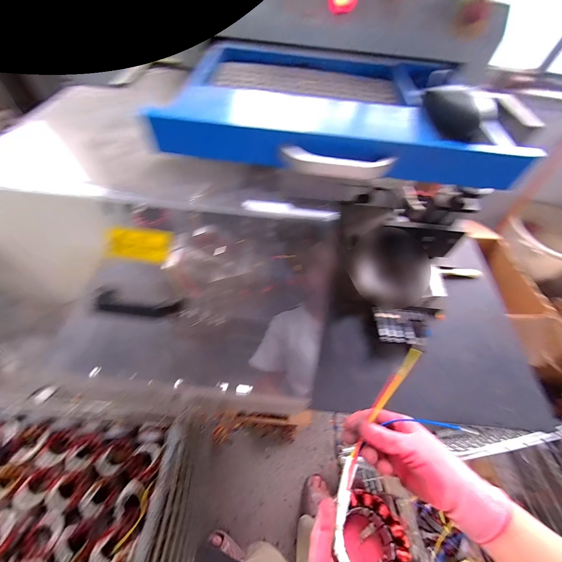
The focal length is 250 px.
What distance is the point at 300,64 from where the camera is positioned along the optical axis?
0.44 metres

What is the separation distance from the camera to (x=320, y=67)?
17.38 inches

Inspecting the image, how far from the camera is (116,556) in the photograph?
2.005 feet

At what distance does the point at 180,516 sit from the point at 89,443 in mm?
339

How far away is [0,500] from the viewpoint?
2.151ft

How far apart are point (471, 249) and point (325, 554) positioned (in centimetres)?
73.0

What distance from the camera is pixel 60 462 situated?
722 millimetres

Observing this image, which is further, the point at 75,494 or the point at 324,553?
the point at 75,494

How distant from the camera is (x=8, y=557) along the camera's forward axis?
60.7 cm

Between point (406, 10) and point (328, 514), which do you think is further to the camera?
point (406, 10)

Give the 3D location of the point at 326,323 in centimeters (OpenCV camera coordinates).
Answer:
(10.7, 9.8, 58.0)

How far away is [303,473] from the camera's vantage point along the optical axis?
1.03 meters

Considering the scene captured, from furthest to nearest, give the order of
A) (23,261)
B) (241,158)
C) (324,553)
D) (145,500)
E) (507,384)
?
(23,261) → (145,500) → (507,384) → (241,158) → (324,553)

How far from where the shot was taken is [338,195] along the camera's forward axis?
30.20 inches

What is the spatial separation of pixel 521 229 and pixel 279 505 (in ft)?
5.21

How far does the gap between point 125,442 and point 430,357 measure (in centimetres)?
87.2

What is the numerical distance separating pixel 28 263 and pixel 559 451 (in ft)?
6.57

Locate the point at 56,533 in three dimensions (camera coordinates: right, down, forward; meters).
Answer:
(-0.573, 0.645, 0.639)

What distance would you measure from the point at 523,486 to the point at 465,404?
2.565ft

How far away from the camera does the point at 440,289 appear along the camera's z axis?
54.4 cm

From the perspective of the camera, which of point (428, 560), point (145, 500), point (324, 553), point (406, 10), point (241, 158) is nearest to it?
point (324, 553)

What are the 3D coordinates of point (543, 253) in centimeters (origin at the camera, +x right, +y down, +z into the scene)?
(117.1, -12.3, 111.4)
